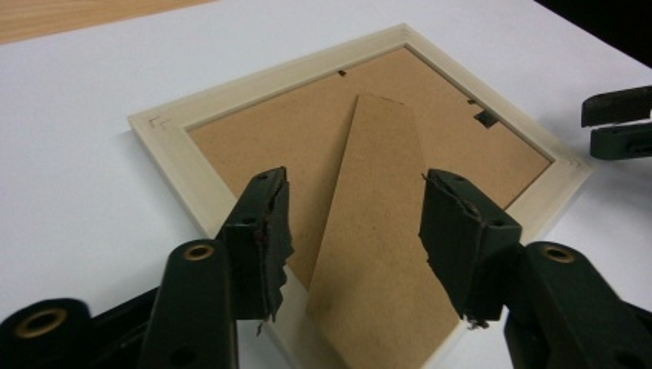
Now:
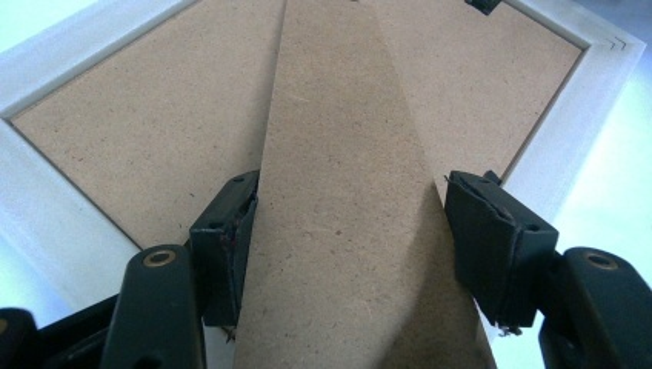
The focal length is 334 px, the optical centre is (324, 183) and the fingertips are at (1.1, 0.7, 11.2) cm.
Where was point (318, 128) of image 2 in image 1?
[369, 174]
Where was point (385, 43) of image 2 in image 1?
[417, 132]
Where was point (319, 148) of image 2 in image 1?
[368, 184]
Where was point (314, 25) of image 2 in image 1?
[373, 114]
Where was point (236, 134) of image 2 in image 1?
[316, 167]
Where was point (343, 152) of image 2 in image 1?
[382, 189]
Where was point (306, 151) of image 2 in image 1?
[361, 185]
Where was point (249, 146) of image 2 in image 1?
[324, 176]
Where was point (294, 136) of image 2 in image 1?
[354, 176]
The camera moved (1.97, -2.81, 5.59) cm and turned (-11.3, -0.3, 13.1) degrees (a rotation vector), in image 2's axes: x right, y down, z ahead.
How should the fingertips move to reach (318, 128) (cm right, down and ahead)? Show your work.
Match in image 1: (369, 174)
Lens distortion: small
Corrected for the turn = (369, 174) rotated by (11.3, 0.3, -13.1) degrees = (361, 97)
Parallax in x = 361 - 318 = 43 px
Pixels from centre = 361 - 324 = 37 px
Depth = (focal length · move right - pixels from centre · move ahead) / parallax = (334 · 1.97 - 37 · 5.59) / 43 = (657.98 - 206.83) / 43 = 451.15 / 43 = 10.5 cm
Right of the camera = (x - centre x) · depth / focal length = (318 - 324) · 10.5 / 334 = -0.2 cm
Down from the camera = (y - centre y) · depth / focal length = (128 - 183) · 10.5 / 334 = -1.7 cm
From the fingertips = (right, down, depth) - fingertips = (-0.2, -1.7, 10.5) - (1.1, 0.7, 11.2) = (-1.3, -2.4, -0.7) cm
Would closing now pinch that exact spot? no
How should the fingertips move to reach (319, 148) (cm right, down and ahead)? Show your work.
Match in image 1: (368, 184)
Lens distortion: small
Corrected for the turn = (368, 184) rotated by (11.3, 0.3, -13.1) degrees = (362, 107)
Parallax in x = 362 - 319 = 43 px
Pixels from centre = 362 - 324 = 38 px
Depth = (focal length · move right - pixels from centre · move ahead) / parallax = (334 · 1.97 - 38 · 5.59) / 43 = (657.98 - 212.42) / 43 = 445.56 / 43 = 10.4 cm
Right of the camera = (x - centre x) · depth / focal length = (319 - 324) · 10.4 / 334 = -0.2 cm
Down from the camera = (y - centre y) · depth / focal length = (148 - 183) · 10.4 / 334 = -1.1 cm
From the fingertips = (right, down, depth) - fingertips = (-0.2, -1.1, 10.4) - (1.1, 0.7, 11.2) = (-1.3, -1.8, -0.8) cm
Would closing now pinch that exact spot? no
